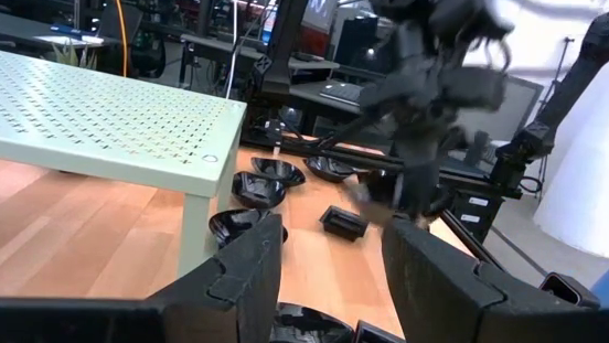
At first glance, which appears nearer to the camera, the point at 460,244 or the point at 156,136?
the point at 156,136

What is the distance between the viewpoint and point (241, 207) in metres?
0.493

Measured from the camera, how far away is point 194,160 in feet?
0.773

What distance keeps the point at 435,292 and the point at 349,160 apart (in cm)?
70.0

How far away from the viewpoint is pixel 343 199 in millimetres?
618

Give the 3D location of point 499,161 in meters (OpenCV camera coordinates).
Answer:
(0.448, -0.023, 0.835)

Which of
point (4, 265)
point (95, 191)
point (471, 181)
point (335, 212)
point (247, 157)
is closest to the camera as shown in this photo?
point (4, 265)

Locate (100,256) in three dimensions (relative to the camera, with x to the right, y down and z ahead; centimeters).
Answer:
(-19.5, 8.1, 33.3)

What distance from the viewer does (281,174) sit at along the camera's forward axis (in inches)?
23.95

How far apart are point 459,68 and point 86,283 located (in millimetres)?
410

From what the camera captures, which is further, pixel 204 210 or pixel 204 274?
pixel 204 210

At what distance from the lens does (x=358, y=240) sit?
488 millimetres

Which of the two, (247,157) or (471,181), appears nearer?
(247,157)

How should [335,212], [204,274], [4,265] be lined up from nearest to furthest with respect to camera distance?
[204,274]
[4,265]
[335,212]

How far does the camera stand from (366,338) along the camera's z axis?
21.9cm

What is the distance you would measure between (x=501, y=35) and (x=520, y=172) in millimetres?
557

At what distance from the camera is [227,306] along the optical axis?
57mm

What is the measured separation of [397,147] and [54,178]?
0.425 meters

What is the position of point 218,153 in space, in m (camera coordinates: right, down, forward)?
(-0.062, -0.013, 0.255)

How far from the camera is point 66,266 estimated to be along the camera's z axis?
0.311 m

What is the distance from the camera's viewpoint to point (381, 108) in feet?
1.182

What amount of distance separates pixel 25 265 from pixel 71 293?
0.184 feet

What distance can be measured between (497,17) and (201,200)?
333 millimetres
